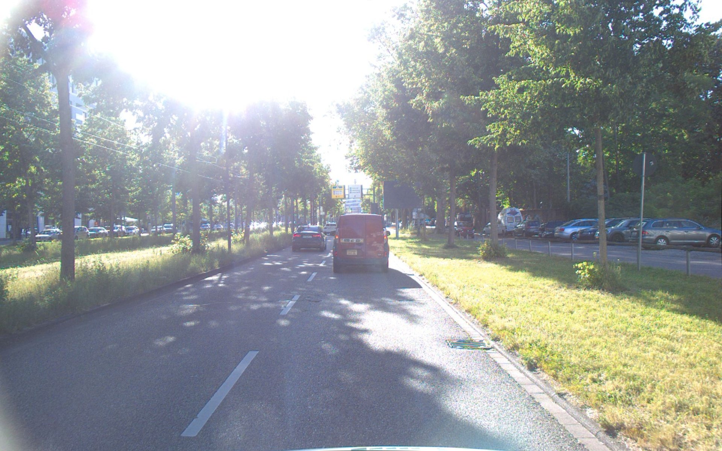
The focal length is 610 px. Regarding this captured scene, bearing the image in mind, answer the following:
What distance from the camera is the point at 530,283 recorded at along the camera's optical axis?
13.2 metres

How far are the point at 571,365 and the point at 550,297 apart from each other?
5.36m

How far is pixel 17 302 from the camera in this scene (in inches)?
327

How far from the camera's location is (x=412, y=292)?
13506 mm

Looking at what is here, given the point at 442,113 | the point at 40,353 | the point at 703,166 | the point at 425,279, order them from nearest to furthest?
the point at 40,353 → the point at 425,279 → the point at 442,113 → the point at 703,166

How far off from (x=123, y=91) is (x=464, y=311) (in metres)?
9.42

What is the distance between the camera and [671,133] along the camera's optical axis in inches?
2350

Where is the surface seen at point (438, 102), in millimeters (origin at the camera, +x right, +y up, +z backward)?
(2715, 4303, -23025)

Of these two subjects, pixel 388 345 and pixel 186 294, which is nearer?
pixel 388 345

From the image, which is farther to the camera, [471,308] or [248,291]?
[248,291]

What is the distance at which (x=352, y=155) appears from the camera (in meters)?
69.2

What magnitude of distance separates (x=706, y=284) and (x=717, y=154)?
65.8 meters

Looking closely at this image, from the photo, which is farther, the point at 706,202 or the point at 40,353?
the point at 706,202

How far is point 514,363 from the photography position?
6.86m

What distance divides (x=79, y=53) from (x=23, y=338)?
4.80m

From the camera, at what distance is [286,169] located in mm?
44470

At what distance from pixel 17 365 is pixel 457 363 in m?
4.92

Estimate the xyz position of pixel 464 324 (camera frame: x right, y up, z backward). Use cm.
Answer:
(151, -152, -941)

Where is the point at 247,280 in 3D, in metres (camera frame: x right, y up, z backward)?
(-3.28, -1.52, -16.65)

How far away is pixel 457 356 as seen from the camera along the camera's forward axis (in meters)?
7.22

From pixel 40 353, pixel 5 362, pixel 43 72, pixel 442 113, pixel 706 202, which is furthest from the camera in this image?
pixel 706 202

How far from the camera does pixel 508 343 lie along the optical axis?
7.52 metres

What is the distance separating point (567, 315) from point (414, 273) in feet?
32.2
